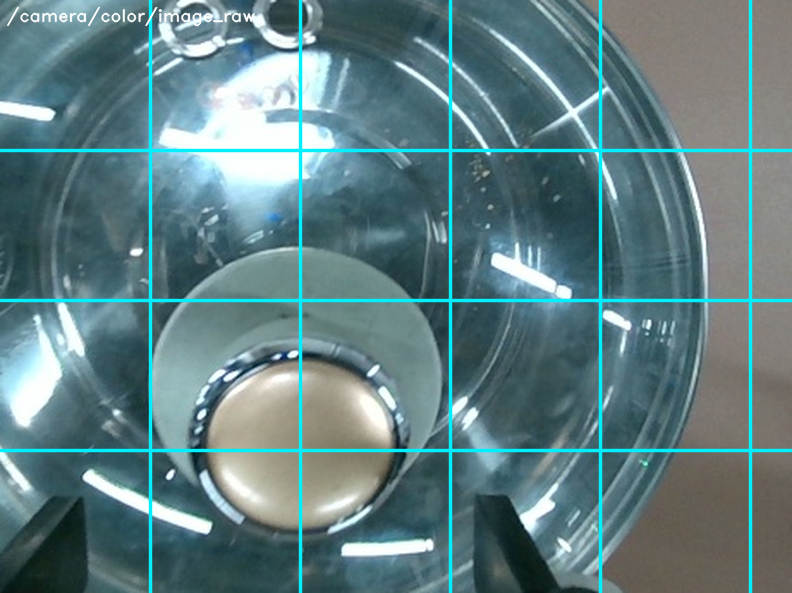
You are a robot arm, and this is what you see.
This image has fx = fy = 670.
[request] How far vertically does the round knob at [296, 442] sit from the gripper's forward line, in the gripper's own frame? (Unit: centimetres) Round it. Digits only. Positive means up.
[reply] +3
